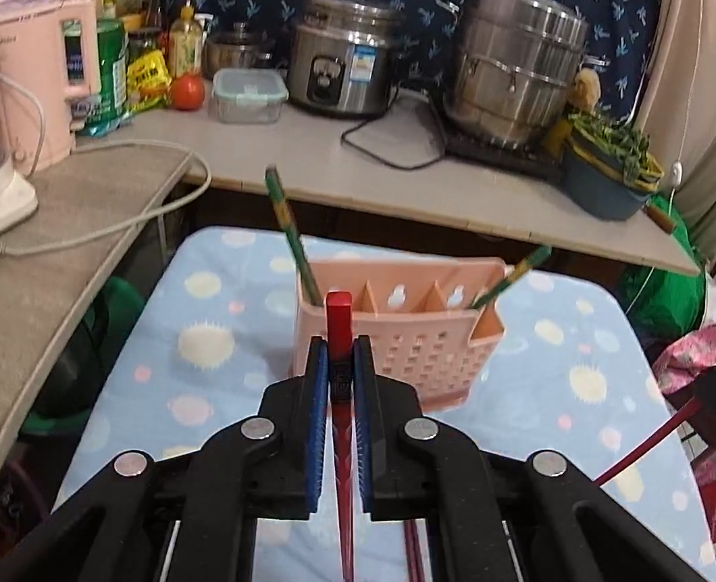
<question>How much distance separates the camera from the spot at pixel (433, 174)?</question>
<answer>725 millimeters</answer>
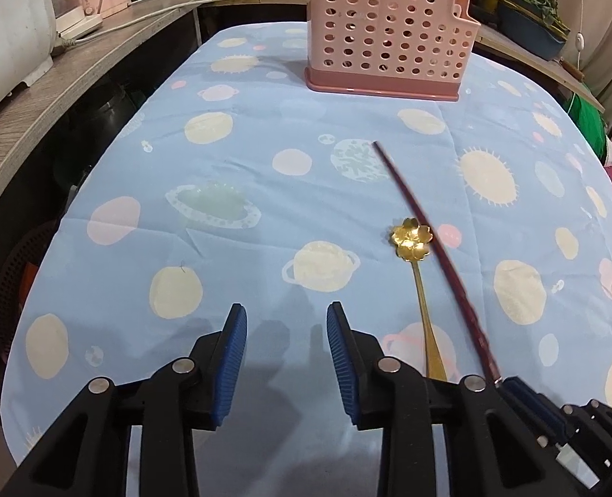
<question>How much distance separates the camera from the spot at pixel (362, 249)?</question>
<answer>178 millimeters</answer>
